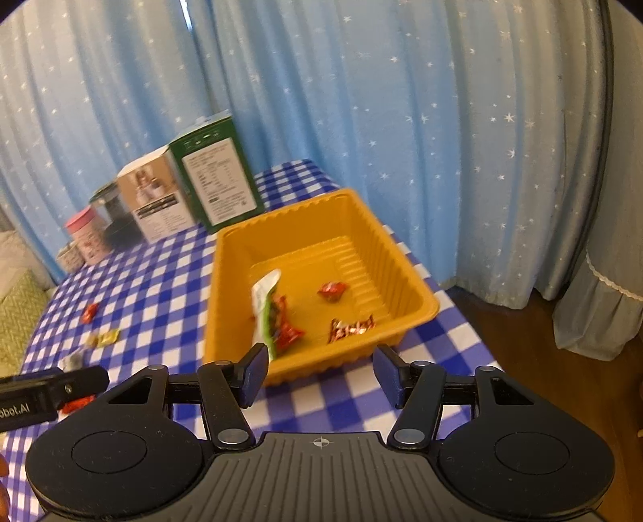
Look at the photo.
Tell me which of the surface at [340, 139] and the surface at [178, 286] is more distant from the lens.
the surface at [340, 139]
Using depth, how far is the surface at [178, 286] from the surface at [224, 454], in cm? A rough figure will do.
about 46 centimetres
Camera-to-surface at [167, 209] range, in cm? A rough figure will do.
about 58 centimetres
